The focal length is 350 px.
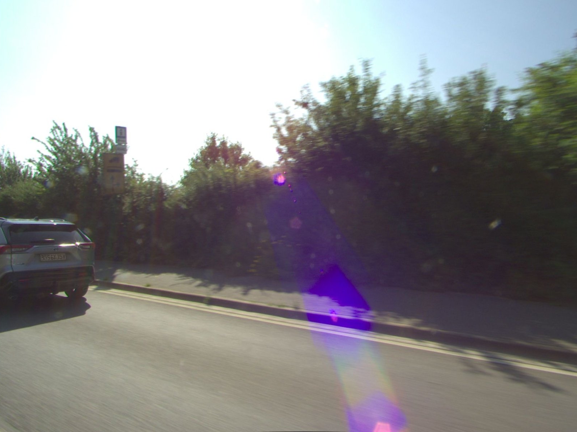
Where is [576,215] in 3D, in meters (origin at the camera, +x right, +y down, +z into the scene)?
(5.13, 0.00, 6.12)

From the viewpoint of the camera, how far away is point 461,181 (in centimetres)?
720

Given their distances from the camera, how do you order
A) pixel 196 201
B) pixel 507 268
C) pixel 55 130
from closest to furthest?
pixel 507 268 → pixel 196 201 → pixel 55 130

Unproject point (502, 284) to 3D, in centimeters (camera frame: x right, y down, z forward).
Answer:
(416, 129, 672)

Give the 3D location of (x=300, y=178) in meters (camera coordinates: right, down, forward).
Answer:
(0.31, -0.91, 8.96)

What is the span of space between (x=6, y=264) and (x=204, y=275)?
465 cm

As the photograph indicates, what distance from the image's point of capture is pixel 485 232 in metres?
6.85

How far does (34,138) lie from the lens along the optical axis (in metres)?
15.5

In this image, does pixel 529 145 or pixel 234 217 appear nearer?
pixel 529 145

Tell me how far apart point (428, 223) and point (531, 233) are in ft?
6.09

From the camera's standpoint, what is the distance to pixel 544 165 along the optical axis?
628cm

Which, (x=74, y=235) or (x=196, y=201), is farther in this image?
(x=196, y=201)

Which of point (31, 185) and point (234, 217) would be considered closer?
point (234, 217)

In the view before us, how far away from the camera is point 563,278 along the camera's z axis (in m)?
5.98

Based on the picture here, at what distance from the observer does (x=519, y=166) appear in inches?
262

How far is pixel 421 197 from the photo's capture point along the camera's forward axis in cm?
753

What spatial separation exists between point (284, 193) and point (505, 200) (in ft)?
16.8

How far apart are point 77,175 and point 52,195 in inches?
90.4

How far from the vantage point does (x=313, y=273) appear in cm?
887

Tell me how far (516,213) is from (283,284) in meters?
5.03

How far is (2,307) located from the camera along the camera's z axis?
5864mm

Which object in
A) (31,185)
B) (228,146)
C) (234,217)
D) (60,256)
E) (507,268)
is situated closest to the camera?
(60,256)

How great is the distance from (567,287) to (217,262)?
8.61 meters
